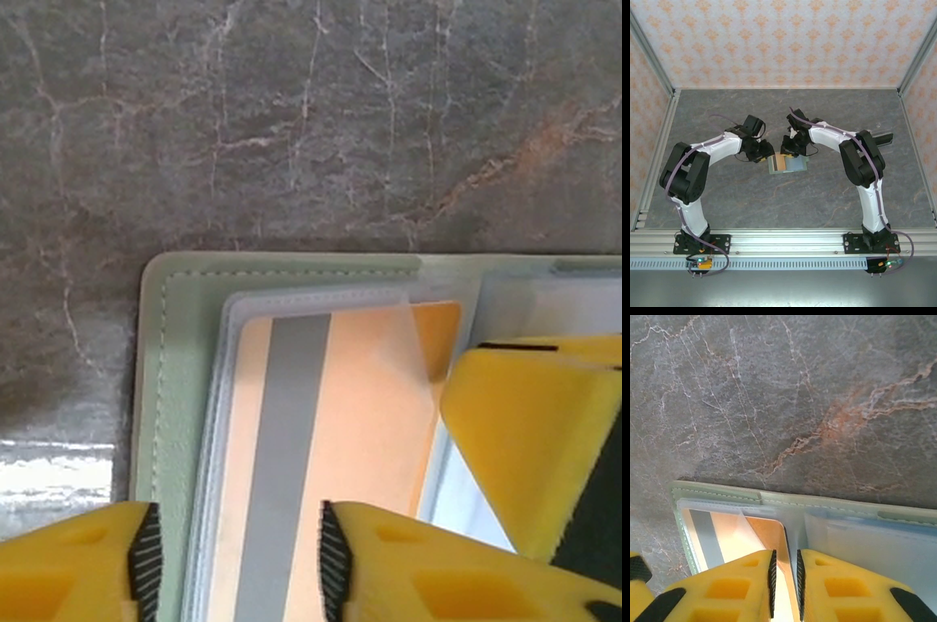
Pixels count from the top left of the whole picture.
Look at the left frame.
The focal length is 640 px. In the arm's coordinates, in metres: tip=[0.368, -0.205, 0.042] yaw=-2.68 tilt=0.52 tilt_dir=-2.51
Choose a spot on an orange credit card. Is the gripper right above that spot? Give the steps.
Orange credit card: at (370, 423)
Spot straight below the gripper: (166, 441)
Error right in the picture ≈ 0.042 m
Error up in the picture ≈ -0.007 m (as if seen from straight overhead; perspective puts the point's pixel above the landing spot)
Picture right, in the arm's axes = (cos(yaw), sin(yaw)) = (cos(-2.68), sin(-2.68)) = (-0.895, -0.445)
Picture up, in the arm's axes = (-sin(yaw), cos(yaw)) = (0.445, -0.895)
Move = error right × picture right + error up × picture up = 0.042 × (-0.895, -0.445) + (-0.007) × (0.445, -0.895) = (-0.041, -0.012) m
Target = tip + move = (0.368, -0.205) + (-0.041, -0.012) = (0.327, -0.217) m
Distance to move = √((-0.041)² + (-0.012)²) = 0.043 m
Lined up (within 0.02 m)? 0.043 ≥ 0.02, so no
